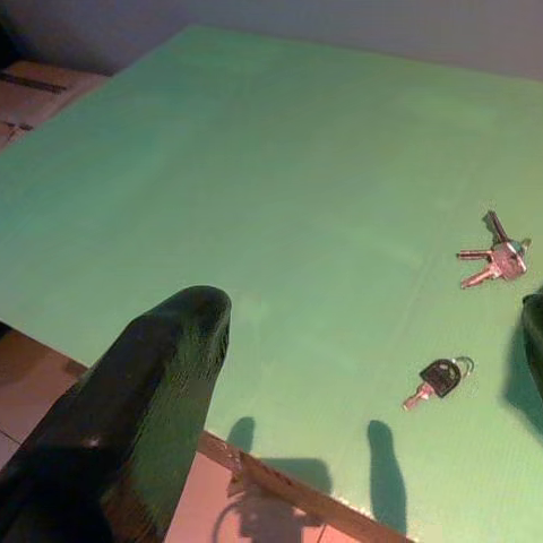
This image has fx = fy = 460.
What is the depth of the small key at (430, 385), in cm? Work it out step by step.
Real span ≈ 5.3 cm
Edges: (404, 409), (464, 356)
Span in pixels = sqrt((464 - 404)^2 + (409 - 356)^2) = 80 px
Depth = focal length * real span / span in pixels = 460 * 5.3 / 80 = 30.5 cm
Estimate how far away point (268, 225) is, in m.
0.378
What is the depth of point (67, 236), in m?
0.382
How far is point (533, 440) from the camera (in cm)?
26.2
